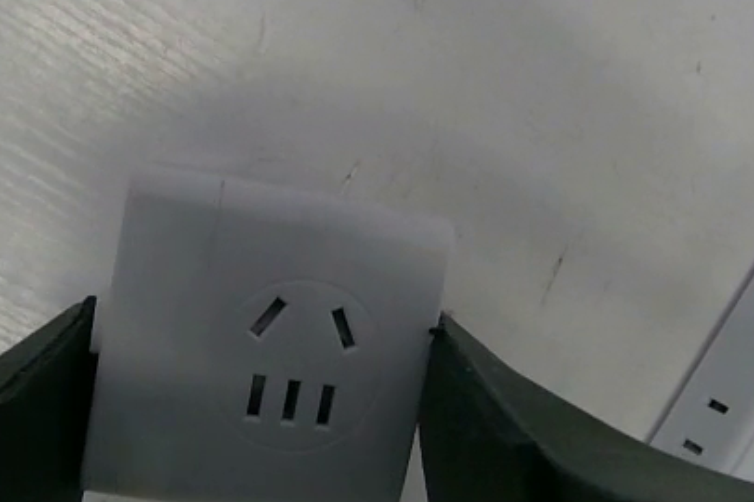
### How far is the white cube socket adapter at (268, 354) from where the picture was taken, in mm?
128

### In the left-right direction, how far is the white cube socket adapter at (268, 354) from the fingers, in mm? Use signs: + is right.
2

